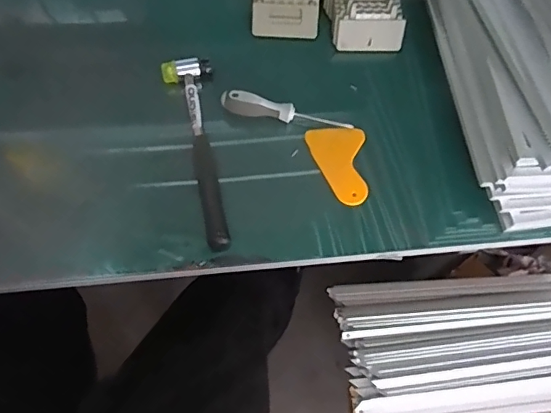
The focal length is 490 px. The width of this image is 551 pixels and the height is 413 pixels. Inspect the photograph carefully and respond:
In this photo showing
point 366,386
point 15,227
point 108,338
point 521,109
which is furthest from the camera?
point 108,338

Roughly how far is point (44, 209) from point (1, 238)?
0.345 ft

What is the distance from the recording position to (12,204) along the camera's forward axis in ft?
3.344

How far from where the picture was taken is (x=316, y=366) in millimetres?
1136

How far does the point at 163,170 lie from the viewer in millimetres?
1133

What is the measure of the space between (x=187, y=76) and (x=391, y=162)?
35.2 centimetres

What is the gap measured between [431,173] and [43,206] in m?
0.826

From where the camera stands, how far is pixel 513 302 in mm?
671

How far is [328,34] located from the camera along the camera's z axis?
0.649 m

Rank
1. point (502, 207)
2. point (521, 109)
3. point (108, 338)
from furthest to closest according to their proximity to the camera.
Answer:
point (108, 338) → point (502, 207) → point (521, 109)

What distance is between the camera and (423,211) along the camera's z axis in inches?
27.32

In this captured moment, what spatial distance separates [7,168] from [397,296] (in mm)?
820

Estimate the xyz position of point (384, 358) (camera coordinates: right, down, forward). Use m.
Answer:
(0.142, 0.198, 0.632)

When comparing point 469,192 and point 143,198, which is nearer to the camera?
point 469,192

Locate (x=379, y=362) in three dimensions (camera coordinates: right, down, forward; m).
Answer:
(0.136, 0.204, 0.632)

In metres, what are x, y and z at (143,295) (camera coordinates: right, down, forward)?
(-0.320, 0.216, 1.175)

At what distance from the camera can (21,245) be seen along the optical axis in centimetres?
101.5

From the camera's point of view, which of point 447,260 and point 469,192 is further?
point 447,260

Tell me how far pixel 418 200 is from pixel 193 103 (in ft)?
1.141

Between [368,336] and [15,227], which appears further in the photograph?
[15,227]

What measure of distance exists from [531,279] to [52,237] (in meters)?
0.925

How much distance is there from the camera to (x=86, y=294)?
1113mm

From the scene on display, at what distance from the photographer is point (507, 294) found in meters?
0.678
